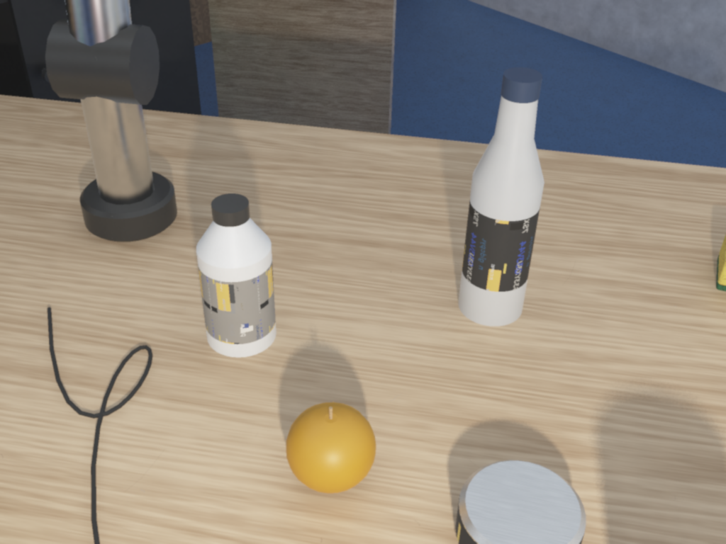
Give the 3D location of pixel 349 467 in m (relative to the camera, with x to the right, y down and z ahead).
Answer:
(-0.009, 0.135, 0.578)

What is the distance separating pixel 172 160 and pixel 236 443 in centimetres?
46.0

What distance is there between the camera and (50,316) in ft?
2.487

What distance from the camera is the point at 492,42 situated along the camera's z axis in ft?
11.038

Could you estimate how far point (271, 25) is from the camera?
7.829 feet

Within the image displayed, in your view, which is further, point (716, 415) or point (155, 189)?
point (155, 189)

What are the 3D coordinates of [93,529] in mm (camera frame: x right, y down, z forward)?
(-186, 178, 578)

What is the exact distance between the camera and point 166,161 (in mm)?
997

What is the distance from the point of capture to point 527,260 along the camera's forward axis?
0.732m

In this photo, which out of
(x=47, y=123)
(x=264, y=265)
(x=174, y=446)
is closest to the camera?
(x=174, y=446)

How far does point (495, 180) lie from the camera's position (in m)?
0.682

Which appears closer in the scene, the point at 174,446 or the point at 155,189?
the point at 174,446

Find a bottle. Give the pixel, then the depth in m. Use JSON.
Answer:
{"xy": [236, 280], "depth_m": 0.675}

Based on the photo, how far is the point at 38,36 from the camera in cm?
143.4

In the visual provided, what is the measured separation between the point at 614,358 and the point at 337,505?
0.287 metres

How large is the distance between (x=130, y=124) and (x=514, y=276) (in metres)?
0.394

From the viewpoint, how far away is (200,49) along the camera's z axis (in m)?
3.248

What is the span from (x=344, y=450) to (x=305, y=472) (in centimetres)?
3.2
